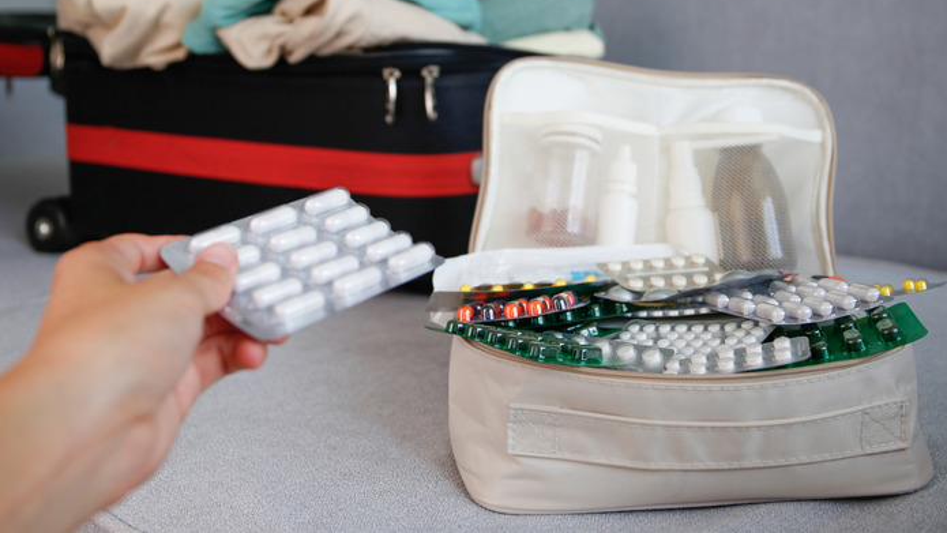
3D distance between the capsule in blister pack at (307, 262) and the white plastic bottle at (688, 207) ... 274 mm
